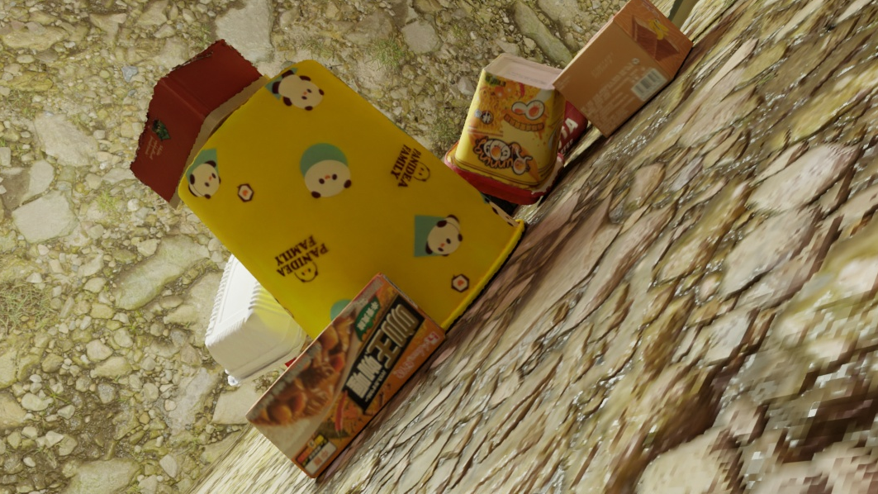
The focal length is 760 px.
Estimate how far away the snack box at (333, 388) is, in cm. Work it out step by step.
Edges: (415, 304), (279, 449)
Real span ≈ 15.8 cm
Span in pixels = √((415 − 279)² + (449 − 304)²) = 199 px
Distance from the camera = focal length × real span ÷ span in pixels = 760 × 15.8 ÷ 199 = 60.3 cm
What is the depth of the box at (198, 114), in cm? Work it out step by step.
Edges: (236, 49), (140, 182)
Real span ≈ 15.3 cm
Span in pixels = √((236 − 140)² + (182 − 49)²) = 164 px
Distance from the camera = focal length × real span ÷ span in pixels = 760 × 15.3 ÷ 164 = 70.9 cm
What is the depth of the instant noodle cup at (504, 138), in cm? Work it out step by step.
Edges: (545, 65), (488, 195)
Real span ≈ 14.8 cm
Span in pixels = √((545 − 488)² + (195 − 65)²) = 142 px
Distance from the camera = focal length × real span ÷ span in pixels = 760 × 14.8 ÷ 142 = 79.2 cm
